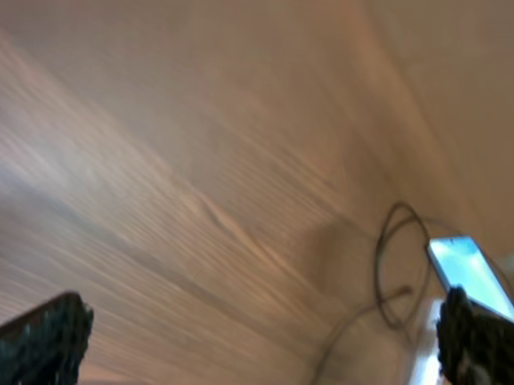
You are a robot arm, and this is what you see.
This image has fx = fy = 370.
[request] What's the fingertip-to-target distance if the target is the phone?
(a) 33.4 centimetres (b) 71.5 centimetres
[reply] a
